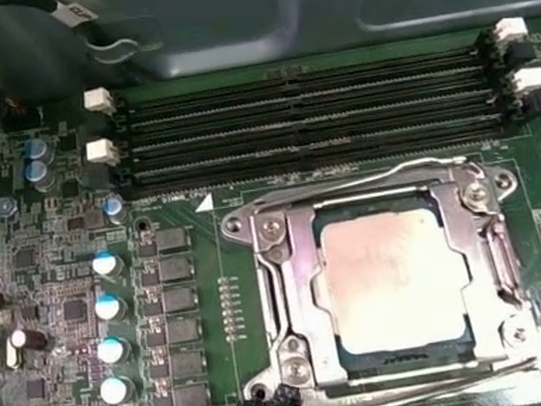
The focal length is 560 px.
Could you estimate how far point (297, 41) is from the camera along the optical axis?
21.0cm

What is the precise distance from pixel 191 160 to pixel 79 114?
5.0 cm

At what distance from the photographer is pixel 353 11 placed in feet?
0.655

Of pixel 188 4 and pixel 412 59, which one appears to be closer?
pixel 188 4

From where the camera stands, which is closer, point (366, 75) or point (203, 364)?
point (203, 364)

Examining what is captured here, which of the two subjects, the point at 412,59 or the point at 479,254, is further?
the point at 412,59

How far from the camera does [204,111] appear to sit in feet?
0.682

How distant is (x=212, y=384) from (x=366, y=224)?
72 millimetres

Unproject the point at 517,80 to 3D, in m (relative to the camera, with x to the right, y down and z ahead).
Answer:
(0.083, -0.041, 0.194)

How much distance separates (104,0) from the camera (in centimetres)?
17.4

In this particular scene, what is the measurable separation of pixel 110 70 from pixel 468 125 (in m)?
0.132

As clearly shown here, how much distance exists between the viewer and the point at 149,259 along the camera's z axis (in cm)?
19.1

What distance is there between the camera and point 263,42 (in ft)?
0.688

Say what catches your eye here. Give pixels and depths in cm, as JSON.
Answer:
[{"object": "motherboard socket", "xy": [398, 281], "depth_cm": 18.1}]

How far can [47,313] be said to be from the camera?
18.6 cm

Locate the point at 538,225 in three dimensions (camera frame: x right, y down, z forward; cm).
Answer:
(9.0, 0.8, 19.4)

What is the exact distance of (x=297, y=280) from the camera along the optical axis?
0.183 metres

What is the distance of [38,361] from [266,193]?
0.316 feet
